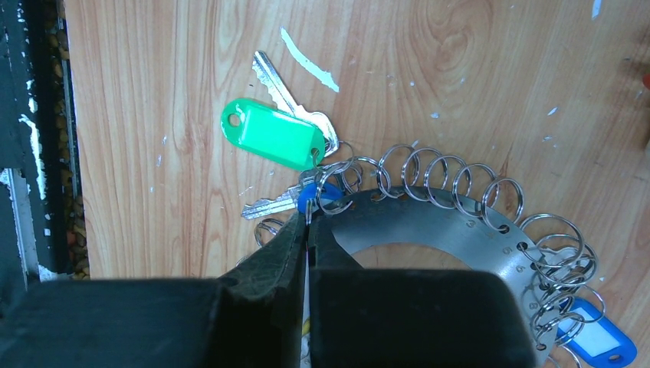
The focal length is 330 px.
Query: Point (413, 14) — depth?
Result: 0.126 meters
Query: Pick the farther one: point (195, 187) or point (542, 158).
Result: point (195, 187)
Query: From where this photo was taken, how far away is point (482, 205)?
Result: 0.140 meters
Query: What's the depth of point (155, 188) in this frame?
Result: 0.165 meters
Query: Estimate the camera's range to point (101, 261).
Result: 0.184 meters
Query: Is distance camera to point (502, 208) smaller than 0.06 meters?
Result: no
